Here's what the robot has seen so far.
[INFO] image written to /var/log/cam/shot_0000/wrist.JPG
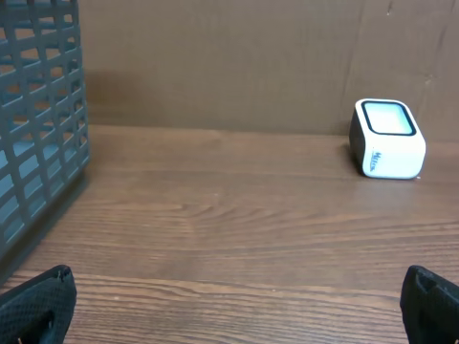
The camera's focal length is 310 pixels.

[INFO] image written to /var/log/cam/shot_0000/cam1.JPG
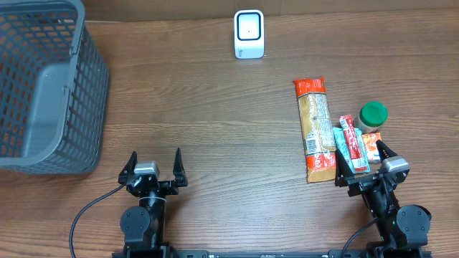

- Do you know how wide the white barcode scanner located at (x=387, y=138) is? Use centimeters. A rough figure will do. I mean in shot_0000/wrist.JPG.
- 11 cm.
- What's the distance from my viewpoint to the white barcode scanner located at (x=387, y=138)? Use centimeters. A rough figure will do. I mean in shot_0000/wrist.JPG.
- 45 cm.
